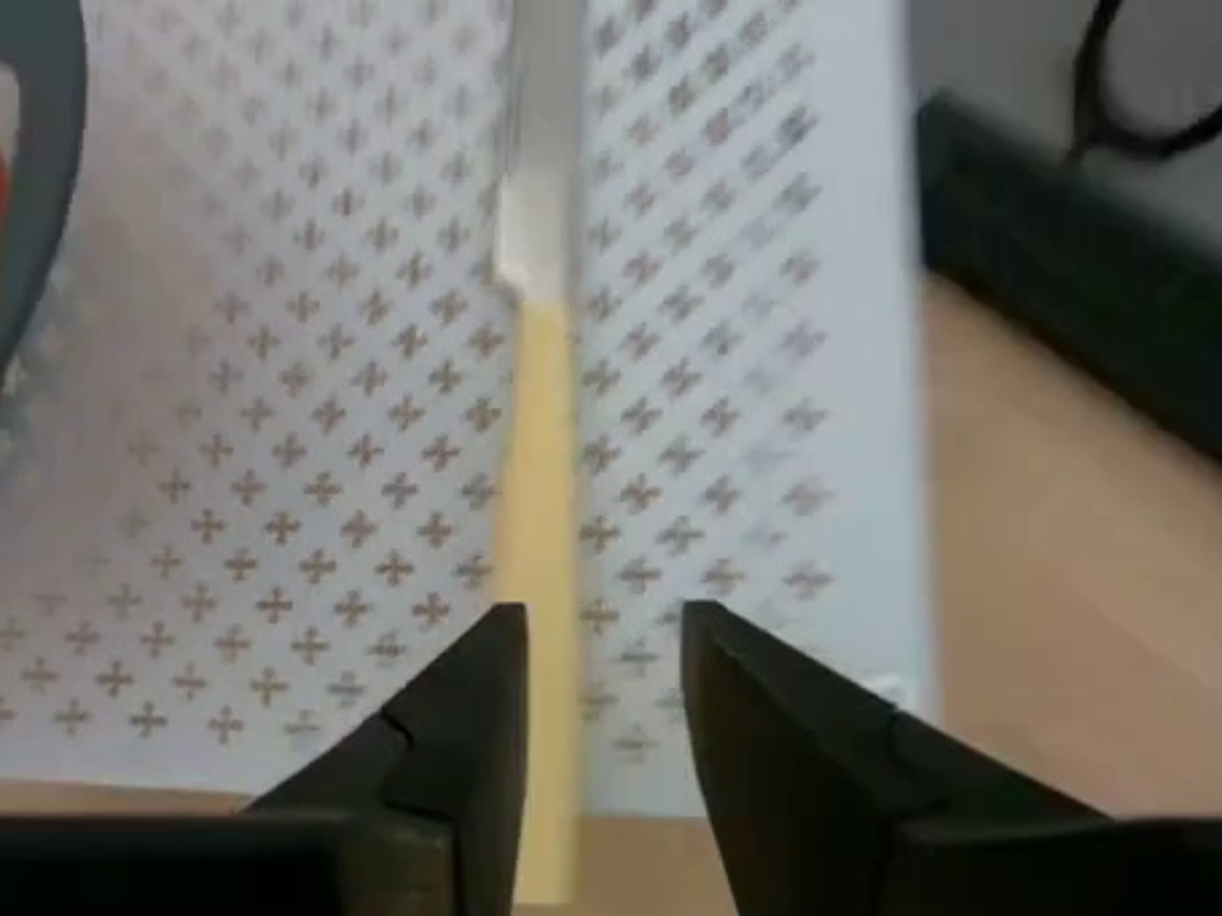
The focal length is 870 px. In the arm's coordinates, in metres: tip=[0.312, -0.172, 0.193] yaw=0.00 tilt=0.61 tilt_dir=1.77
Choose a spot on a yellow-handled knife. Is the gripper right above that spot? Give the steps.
Yellow-handled knife: pixel (546, 116)
Spot straight below the gripper: (614, 661)
Offset right in the picture ≈ -0.013 m
Offset up in the picture ≈ 0.117 m
Picture right, in the arm's axes = (cos(yaw), sin(yaw)) = (cos(0.00), sin(0.00)) = (1.000, 0.000)
Picture up, in the arm's axes = (-sin(yaw), cos(yaw)) = (0.000, 1.000)
Move = offset right * picture right + offset up * picture up = -0.013 * (1.000, 0.000) + 0.117 * (0.000, 1.000) = (-0.013, 0.117) m
Target = tip + move = (0.312, -0.172) + (-0.013, 0.117) = (0.299, -0.055) m
Distance to move = sqrt((-0.013)^2 + 0.117^2) = 0.118 m
Lined up (within 0.02 m)? 0.118 >= 0.02, so no
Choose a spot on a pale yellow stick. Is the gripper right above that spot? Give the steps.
Pale yellow stick: pixel (533, 522)
Spot straight below the gripper: (614, 661)
Offset right in the picture ≈ -0.015 m
Offset up in the picture ≈ 0.025 m
Picture right, in the arm's axes = (cos(yaw), sin(yaw)) = (cos(0.00), sin(0.00)) = (1.000, 0.000)
Picture up, in the arm's axes = (-sin(yaw), cos(yaw)) = (0.000, 1.000)
Move = offset right * picture right + offset up * picture up = -0.015 * (1.000, 0.000) + 0.025 * (0.000, 1.000) = (-0.015, 0.025) m
Target = tip + move = (0.312, -0.172) + (-0.015, 0.025) = (0.297, -0.147) m
Distance to move = sqrt((-0.015)^2 + 0.025^2) = 0.029 m
Lined up (within 0.02 m)? 0.029 >= 0.02, so no
